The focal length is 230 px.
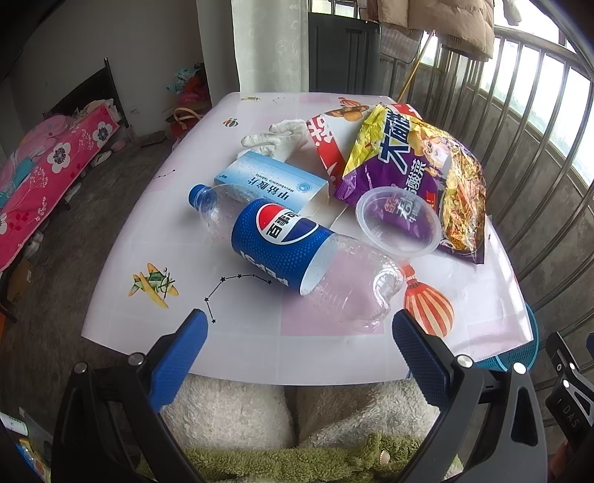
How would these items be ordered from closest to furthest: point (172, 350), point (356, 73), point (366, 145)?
point (172, 350) → point (366, 145) → point (356, 73)

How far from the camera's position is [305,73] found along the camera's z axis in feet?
2.586

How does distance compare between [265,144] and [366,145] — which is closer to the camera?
[366,145]

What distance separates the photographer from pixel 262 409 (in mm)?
191

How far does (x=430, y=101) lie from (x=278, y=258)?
5.829 ft

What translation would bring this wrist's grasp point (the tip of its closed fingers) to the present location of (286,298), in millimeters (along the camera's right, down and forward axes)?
(-9, 10, 76)

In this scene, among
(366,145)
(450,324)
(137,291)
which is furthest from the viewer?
(366,145)

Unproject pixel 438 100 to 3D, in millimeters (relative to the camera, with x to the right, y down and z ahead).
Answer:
(991, -1045, 1110)

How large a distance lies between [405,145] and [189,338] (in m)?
0.294

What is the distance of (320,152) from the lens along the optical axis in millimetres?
282

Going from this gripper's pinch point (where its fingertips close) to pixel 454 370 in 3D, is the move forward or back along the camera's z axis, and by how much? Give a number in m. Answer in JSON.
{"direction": "back", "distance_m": 0.072}

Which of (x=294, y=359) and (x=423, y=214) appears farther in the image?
(x=423, y=214)

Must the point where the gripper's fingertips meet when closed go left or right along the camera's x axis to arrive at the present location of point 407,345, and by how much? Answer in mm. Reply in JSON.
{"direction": "right", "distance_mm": 51}

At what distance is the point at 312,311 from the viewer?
0.199m

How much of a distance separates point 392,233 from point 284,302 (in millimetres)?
144

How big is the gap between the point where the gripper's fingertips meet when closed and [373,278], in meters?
0.064

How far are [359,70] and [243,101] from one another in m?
0.622

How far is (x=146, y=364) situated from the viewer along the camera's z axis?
0.060 meters

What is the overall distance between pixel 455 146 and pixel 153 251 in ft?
1.372

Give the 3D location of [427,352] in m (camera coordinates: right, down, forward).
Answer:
(0.051, 0.040, 0.072)

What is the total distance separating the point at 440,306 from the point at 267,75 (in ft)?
3.200

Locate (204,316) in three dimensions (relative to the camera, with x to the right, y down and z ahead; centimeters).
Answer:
(-4.6, 3.3, 10.3)

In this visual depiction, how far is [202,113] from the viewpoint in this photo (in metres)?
0.998

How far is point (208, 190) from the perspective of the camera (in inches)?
9.80

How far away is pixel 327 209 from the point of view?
0.884 feet

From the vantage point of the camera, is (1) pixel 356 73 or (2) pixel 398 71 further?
(2) pixel 398 71

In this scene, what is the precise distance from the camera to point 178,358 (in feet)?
0.243
